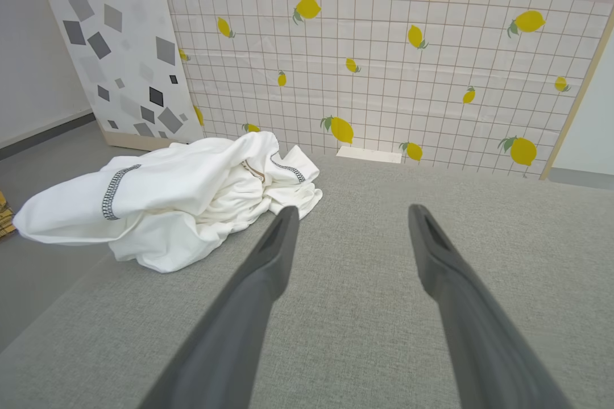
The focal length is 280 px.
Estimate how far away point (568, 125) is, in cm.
78.1
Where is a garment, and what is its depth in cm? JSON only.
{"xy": [173, 195], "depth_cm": 24.3}
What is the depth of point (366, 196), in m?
0.368
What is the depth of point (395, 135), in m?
0.923
